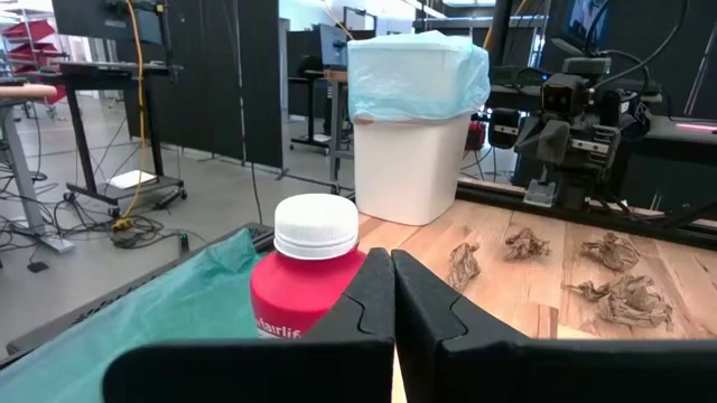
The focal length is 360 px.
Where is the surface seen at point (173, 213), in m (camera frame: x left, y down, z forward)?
(1.326, 0.054, 2.541)

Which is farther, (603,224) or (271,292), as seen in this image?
(603,224)

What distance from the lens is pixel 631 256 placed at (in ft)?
1.666

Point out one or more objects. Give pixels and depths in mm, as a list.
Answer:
- bottle (309, 269): 164 mm

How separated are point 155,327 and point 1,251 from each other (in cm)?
240.1

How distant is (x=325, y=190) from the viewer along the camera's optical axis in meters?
3.153

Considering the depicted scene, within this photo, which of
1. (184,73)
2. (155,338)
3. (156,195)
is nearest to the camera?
(155,338)

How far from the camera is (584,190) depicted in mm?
650

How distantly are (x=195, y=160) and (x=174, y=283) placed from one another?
3850 mm

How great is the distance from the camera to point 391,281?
0.081m

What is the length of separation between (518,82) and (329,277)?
3.390 ft

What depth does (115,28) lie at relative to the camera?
6.932 ft

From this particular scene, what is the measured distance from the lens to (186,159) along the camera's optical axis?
3.829 metres

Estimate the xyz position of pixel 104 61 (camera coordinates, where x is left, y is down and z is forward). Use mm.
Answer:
(1648, -928, 2302)

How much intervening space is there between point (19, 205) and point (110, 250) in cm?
64.3

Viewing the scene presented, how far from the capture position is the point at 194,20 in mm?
3305

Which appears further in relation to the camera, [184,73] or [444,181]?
[184,73]

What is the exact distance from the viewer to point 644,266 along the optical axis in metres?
0.492
